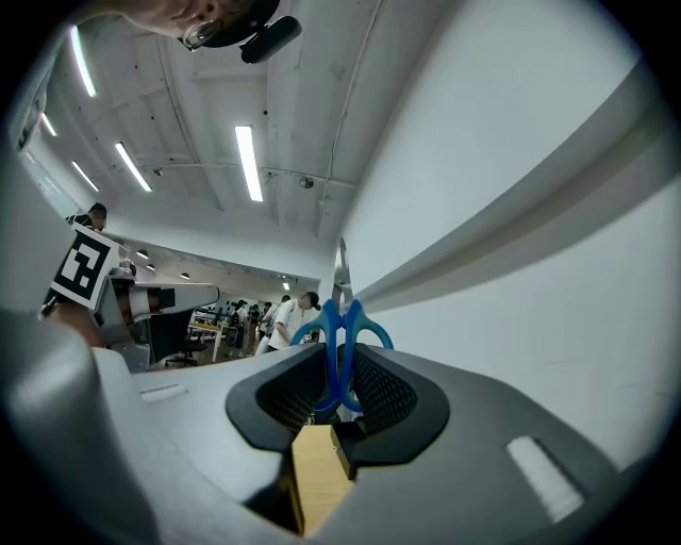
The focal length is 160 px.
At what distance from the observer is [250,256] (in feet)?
10.218

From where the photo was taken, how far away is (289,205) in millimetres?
2948

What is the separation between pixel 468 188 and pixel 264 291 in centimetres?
573.6

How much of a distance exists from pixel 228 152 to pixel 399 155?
273.0 centimetres

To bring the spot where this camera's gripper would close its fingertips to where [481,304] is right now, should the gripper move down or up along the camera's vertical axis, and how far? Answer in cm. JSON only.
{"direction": "down", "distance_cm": 7.9}

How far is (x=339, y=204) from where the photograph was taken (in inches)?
99.98

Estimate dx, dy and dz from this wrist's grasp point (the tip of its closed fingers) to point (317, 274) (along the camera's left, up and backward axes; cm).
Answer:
(47.8, -12.1, -326.6)

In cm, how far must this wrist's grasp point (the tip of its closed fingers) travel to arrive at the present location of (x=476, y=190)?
55.2

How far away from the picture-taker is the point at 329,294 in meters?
3.301

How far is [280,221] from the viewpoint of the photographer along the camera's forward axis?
328.4 centimetres

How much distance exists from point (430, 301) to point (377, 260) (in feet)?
1.477

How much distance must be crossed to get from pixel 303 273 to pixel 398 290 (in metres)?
2.584

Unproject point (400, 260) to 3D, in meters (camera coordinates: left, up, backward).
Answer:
(-0.291, 0.027, -0.745)

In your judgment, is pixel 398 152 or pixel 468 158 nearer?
pixel 468 158

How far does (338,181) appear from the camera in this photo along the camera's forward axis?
2062mm

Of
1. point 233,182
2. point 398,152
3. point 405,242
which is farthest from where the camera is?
point 233,182

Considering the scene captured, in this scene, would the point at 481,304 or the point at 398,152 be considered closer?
the point at 481,304

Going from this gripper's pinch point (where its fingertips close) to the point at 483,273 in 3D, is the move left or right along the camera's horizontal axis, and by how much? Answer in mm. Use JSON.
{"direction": "right", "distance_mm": 499}

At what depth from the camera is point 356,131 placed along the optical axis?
1433 mm

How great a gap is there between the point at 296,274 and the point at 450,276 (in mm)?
3007

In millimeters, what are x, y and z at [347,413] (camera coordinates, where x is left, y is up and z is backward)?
(-71, -1490, -1272)

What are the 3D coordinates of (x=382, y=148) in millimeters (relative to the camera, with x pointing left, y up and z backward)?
(-407, 1136, -1317)

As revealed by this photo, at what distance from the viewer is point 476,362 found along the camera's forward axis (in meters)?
0.387

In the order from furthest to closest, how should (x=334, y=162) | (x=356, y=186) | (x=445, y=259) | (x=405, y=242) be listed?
(x=356, y=186) > (x=334, y=162) > (x=405, y=242) > (x=445, y=259)

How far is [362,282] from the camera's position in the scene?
1.249m

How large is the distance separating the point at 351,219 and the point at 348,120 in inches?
47.84

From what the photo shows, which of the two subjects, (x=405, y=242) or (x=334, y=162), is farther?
(x=334, y=162)
